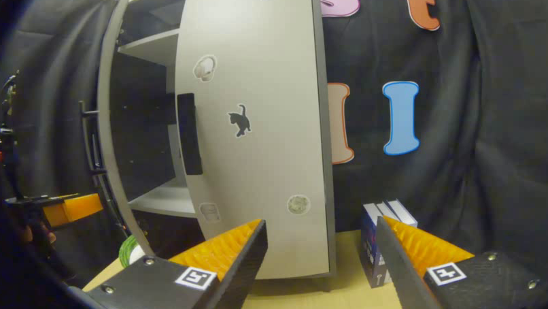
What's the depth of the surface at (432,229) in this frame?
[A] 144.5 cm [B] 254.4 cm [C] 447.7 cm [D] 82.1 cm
[D] 82.1 cm
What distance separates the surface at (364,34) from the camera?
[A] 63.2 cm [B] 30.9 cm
[A] 63.2 cm
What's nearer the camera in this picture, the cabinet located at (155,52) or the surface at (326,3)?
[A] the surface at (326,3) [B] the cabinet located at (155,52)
[B] the cabinet located at (155,52)
